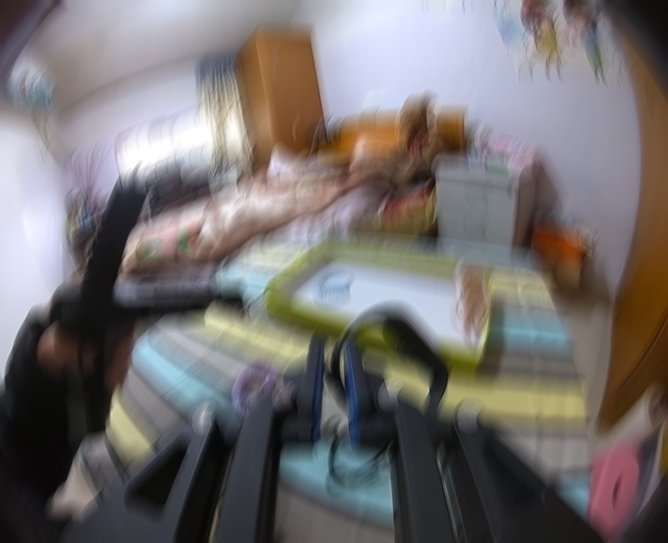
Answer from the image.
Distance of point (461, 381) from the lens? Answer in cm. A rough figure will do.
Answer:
21 cm
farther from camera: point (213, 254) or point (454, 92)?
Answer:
point (454, 92)
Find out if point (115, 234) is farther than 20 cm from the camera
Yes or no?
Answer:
no
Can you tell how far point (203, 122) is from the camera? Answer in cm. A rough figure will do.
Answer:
219 cm
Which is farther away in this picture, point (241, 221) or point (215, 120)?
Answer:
point (215, 120)
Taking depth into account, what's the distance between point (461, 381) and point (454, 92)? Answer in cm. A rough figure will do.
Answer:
162 cm
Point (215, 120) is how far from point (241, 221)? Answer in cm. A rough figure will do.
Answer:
219 cm
